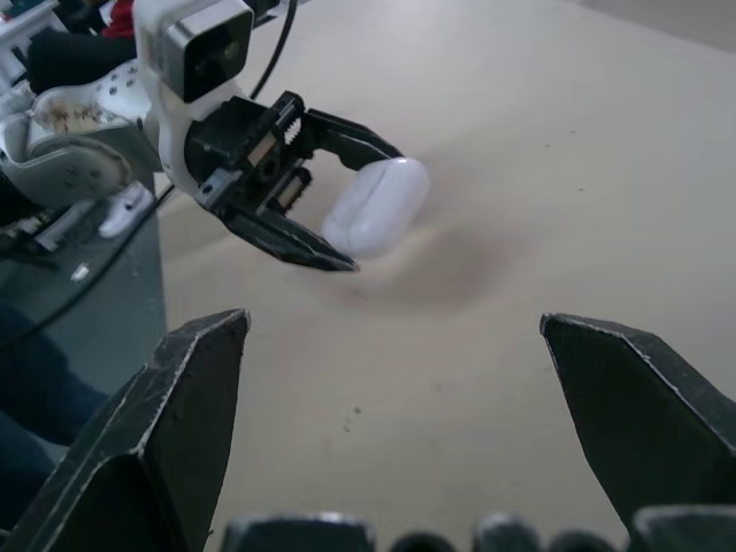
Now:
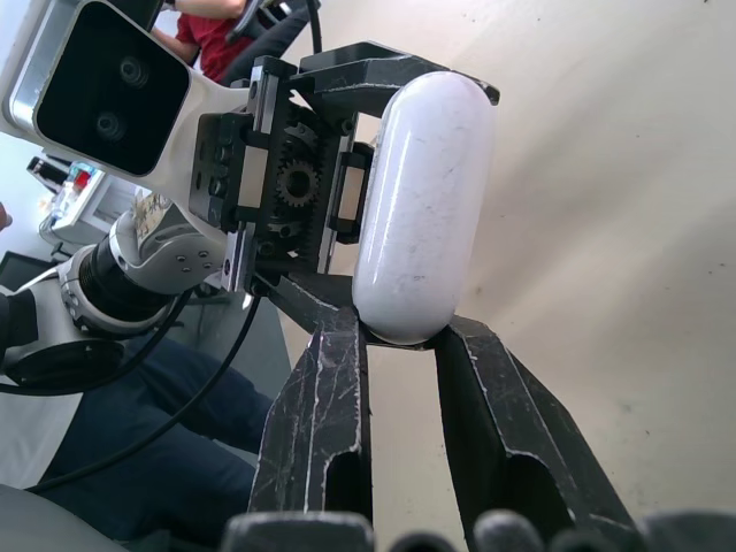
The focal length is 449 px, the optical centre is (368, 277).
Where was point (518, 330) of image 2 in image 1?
[381, 327]
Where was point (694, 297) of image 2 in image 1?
[496, 325]
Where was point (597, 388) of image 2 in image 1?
[426, 372]
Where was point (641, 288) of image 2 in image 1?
[468, 314]
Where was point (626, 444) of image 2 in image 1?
[435, 408]
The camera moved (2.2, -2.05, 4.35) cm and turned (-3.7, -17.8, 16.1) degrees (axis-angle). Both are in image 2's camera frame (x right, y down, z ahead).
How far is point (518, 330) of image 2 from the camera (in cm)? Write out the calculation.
In image 1: (381, 327)
Lens distortion: small
Without the rotation = (381, 327) rotated by (3.7, 17.8, -16.1) degrees = (535, 274)
Parallax in y = 274 - 330 = -56 px
Pixels from centre = 274 - 277 = -3 px
Depth = (focal length · move down - pixels from centre · move ahead) / parallax = (449 · (-2.05) - (-3) · 4.35) / (-56) = (-920.45 - (-13.05)) / (-56) = -907.4 / (-56) = 16.2 cm
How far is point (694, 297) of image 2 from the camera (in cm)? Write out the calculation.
In image 1: (496, 325)
Lens distortion: small
Without the rotation = (496, 325) rotated by (3.7, 17.8, -16.1) degrees = (671, 236)
Parallax in y = 236 - 297 = -61 px
Pixels from centre = 236 - 277 = -41 px
Depth = (focal length · move down - pixels from centre · move ahead) / parallax = (449 · (-2.05) - (-41) · 4.35) / (-61) = (-920.45 - (-178.35)) / (-61) = -742.1 / (-61) = 12.2 cm
